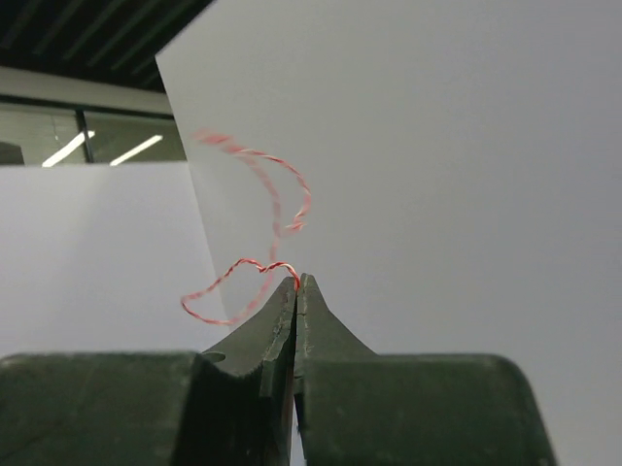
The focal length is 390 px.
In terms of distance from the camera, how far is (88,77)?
3.138 metres

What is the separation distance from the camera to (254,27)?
2.315 feet

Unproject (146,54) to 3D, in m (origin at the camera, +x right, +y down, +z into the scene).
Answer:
(-1.253, -1.360, 2.859)

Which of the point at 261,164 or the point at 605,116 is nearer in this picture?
the point at 605,116

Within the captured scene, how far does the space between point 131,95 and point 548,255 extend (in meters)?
4.016

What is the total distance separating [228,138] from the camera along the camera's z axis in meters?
0.830

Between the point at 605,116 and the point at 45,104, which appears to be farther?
the point at 45,104

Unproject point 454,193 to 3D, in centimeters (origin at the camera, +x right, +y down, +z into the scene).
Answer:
(21.0, -6.2, 57.0)

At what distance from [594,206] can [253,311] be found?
717 millimetres

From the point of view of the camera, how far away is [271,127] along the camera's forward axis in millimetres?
747

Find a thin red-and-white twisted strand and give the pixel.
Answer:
(243, 267)

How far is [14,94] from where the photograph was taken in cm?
297.8

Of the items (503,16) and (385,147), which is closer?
(503,16)

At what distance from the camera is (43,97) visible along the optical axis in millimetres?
3115

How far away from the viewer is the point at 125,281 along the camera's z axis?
777mm

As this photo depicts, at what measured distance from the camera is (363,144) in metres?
0.635

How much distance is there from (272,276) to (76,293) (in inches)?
15.08

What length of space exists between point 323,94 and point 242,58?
0.680 ft
